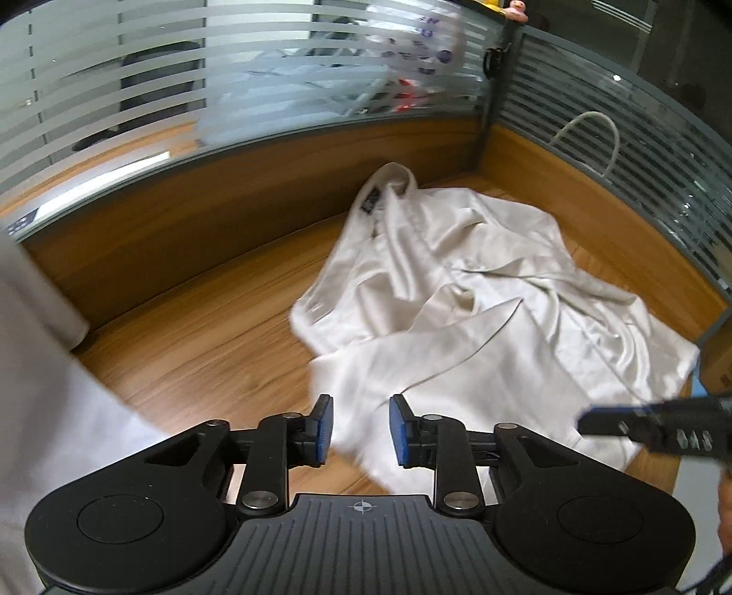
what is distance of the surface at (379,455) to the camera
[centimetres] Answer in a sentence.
Looking through the camera, the surface at (379,455) is about 23.4 cm away.
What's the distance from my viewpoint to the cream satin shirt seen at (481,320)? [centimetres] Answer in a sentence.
Relative to the camera, the cream satin shirt seen at (481,320) sits at a depth of 33.3 cm.
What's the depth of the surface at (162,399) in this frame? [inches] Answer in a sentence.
The surface at (162,399) sits 9.5 in from the camera.
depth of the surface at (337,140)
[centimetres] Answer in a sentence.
In camera coordinates, the surface at (337,140) has a depth of 36.5 cm.
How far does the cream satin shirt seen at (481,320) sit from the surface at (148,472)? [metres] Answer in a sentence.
A string stretched from the surface at (148,472) to the cream satin shirt seen at (481,320) would measure 0.321 m.
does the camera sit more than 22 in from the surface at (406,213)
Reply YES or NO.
NO
